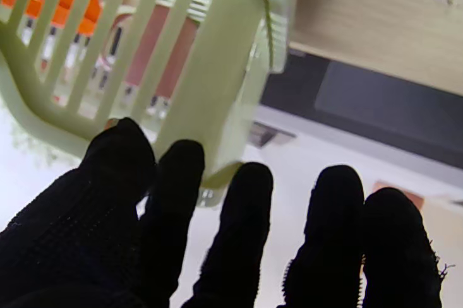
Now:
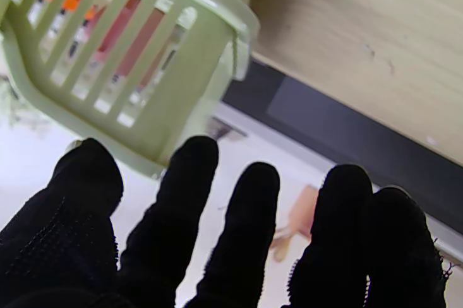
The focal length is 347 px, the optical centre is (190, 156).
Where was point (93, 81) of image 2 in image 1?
[100, 96]
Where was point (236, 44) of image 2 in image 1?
[270, 21]
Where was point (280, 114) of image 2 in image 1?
[330, 107]
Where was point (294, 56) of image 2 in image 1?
[338, 34]
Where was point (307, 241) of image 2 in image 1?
hidden
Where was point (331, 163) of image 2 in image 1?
[402, 152]
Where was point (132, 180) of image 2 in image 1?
hidden
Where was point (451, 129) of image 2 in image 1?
out of view
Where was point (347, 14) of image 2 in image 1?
out of view
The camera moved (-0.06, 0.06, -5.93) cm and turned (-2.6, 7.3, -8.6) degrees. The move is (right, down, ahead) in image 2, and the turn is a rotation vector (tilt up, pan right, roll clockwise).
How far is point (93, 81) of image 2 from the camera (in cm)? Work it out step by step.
Match in image 1: (100, 96)
Lens distortion: small
Without the rotation = (100, 96) rotated by (2.6, -7.3, 8.6) degrees = (62, 60)
Shift in x = 62 - 93 = -31 px
Pixels from centre = 62 - 190 = -128 px
Depth = (focal length * move right - pixels from centre * move ahead) / shift = (347 * (-0.06) - (-128) * (-5.93)) / (-31) = (-20.82 - 759.04) / (-31) = -779.86 / (-31) = 25.2 cm
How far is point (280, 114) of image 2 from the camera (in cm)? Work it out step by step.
Match in image 1: (330, 107)
Lens distortion: small
Without the rotation = (330, 107) rotated by (2.6, -7.3, 8.6) degrees = (288, 111)
Shift in x = 288 - 280 = 8 px, too small to triangulate
Depth: about 66.6 cm
